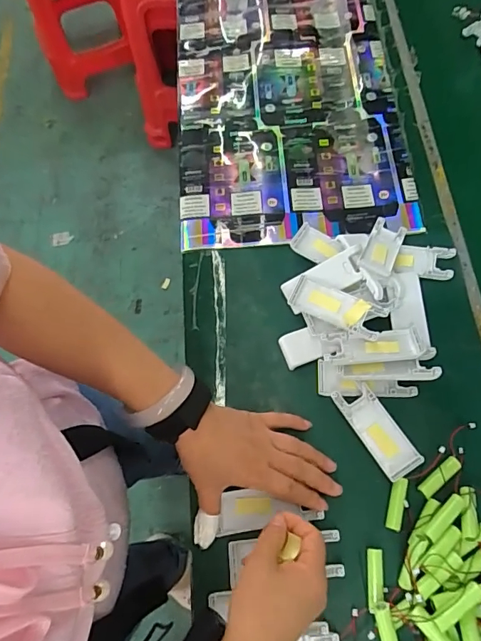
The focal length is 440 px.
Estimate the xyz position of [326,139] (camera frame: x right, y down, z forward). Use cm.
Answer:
(12.3, -25.5, 61.7)

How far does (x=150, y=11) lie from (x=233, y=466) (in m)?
1.358

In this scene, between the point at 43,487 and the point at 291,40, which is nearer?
the point at 43,487

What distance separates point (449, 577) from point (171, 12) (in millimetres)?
1418

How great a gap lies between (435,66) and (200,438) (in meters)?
0.714

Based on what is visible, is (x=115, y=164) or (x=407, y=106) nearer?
(x=407, y=106)

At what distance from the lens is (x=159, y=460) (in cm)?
104.6

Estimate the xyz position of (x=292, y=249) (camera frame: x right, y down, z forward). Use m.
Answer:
(0.066, -0.088, 0.548)

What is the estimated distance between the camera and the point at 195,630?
0.380 metres

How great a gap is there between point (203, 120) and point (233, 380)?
39.5 centimetres

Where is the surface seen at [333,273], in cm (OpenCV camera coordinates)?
(10.9, -5.5, 50.8)

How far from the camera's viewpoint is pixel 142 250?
1450 millimetres

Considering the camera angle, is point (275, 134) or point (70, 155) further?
point (70, 155)

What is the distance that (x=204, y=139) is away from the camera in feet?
2.104

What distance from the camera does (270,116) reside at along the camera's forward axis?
0.650 m

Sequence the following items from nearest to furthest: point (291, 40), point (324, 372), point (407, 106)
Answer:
point (324, 372)
point (407, 106)
point (291, 40)

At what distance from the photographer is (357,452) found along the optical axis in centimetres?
45.9

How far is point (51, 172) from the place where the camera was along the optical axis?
1.754 metres

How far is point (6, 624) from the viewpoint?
20.8 centimetres

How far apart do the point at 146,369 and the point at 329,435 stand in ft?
0.687

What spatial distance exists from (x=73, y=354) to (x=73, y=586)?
0.170m

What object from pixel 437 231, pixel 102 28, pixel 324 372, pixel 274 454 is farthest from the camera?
pixel 102 28

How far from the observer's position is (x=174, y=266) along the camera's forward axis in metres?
1.387
